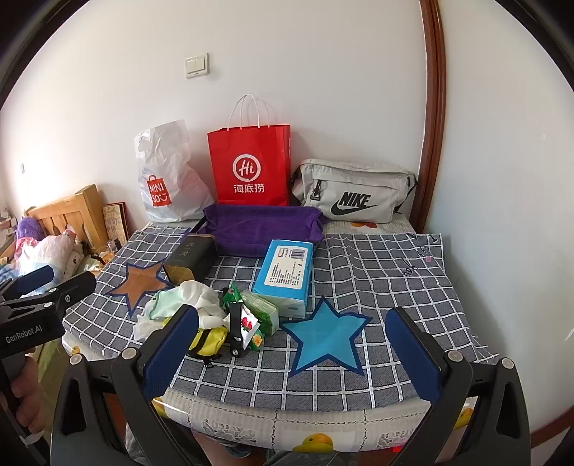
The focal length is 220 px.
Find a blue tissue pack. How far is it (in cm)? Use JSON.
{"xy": [287, 272], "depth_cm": 39.3}
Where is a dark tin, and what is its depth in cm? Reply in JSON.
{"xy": [192, 258], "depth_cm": 41.8}
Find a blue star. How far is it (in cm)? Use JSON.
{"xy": [324, 338], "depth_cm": 33.5}
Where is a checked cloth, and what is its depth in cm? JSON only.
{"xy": [376, 272], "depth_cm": 46.7}
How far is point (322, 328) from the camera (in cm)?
35.4
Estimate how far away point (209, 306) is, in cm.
33.3
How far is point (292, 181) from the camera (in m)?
0.700
